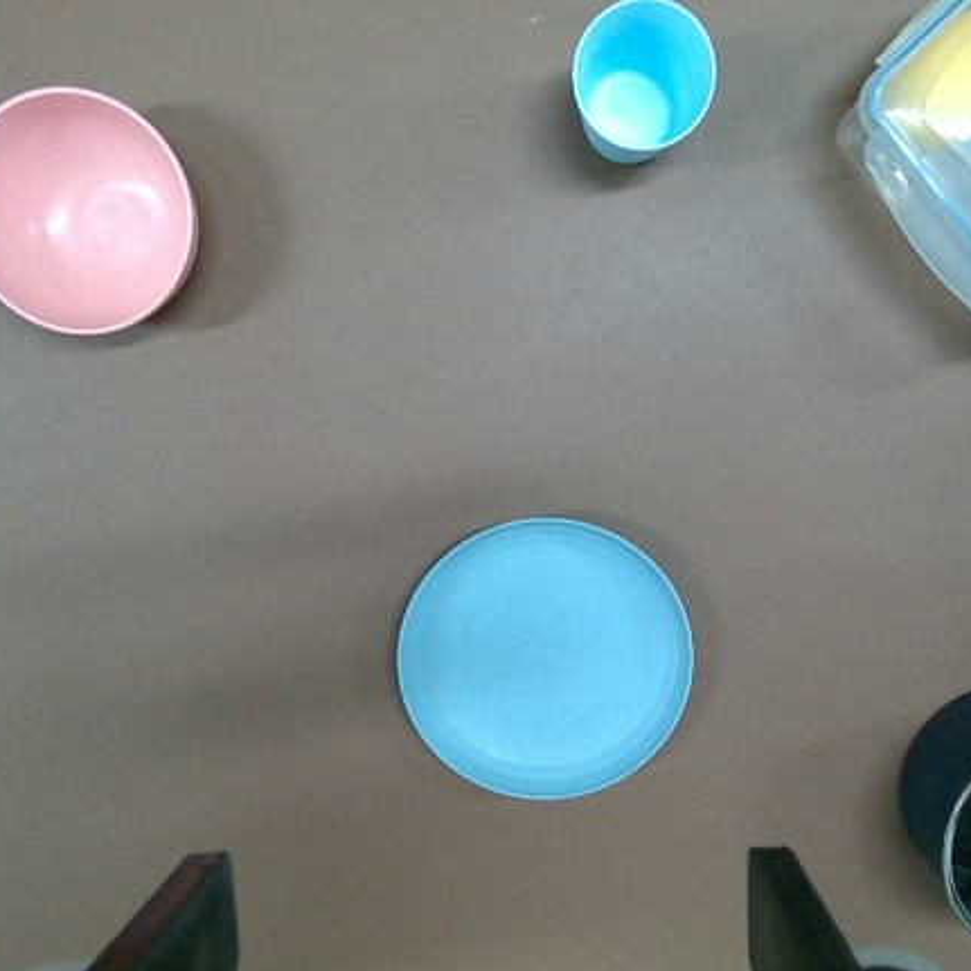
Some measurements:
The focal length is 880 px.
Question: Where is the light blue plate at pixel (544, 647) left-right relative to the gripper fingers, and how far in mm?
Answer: right: 9 millimetres

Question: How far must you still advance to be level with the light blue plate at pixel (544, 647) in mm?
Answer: around 441 millimetres

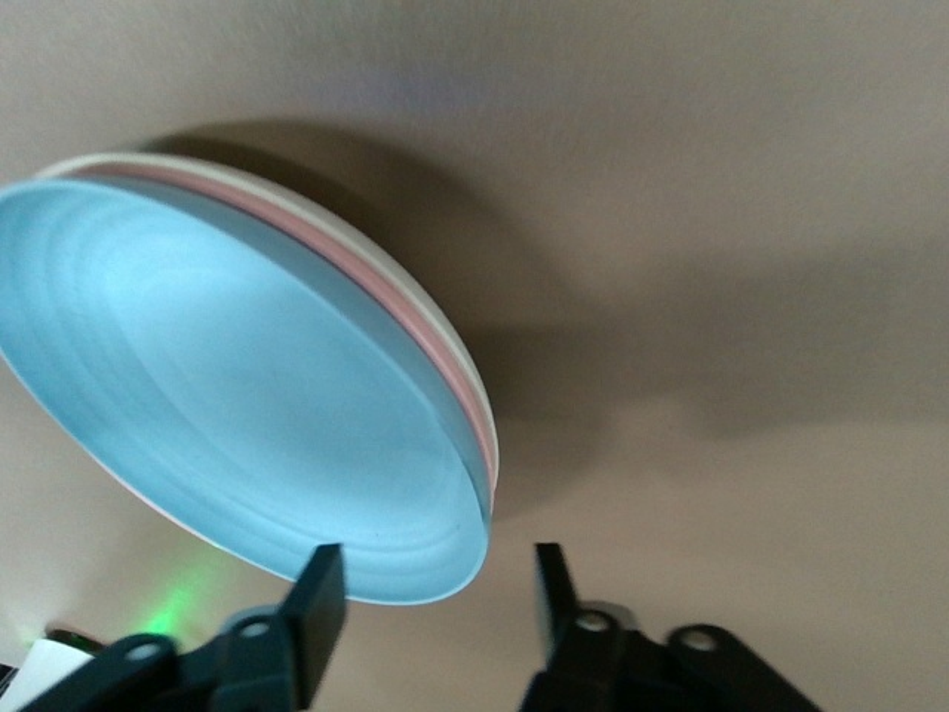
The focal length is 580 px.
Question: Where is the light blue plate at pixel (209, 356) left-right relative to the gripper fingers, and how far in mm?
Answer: left: 97 millimetres

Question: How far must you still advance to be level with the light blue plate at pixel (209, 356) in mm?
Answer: around 74 millimetres

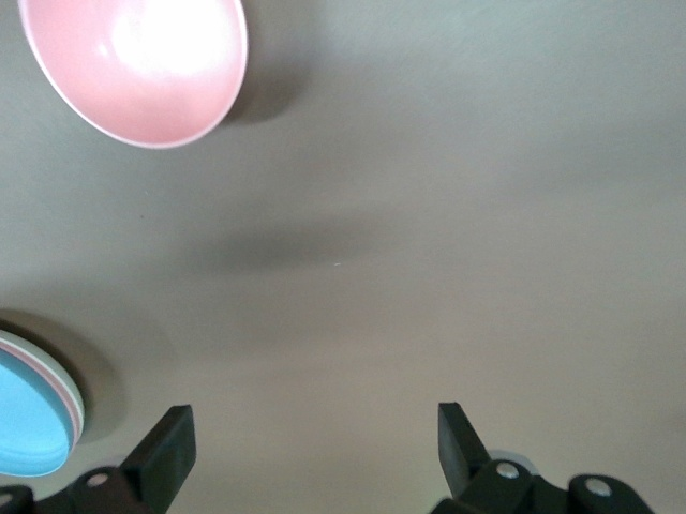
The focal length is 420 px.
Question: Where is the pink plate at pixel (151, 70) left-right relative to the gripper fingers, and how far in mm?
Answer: left: 132 millimetres

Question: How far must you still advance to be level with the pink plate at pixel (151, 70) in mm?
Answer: around 165 millimetres

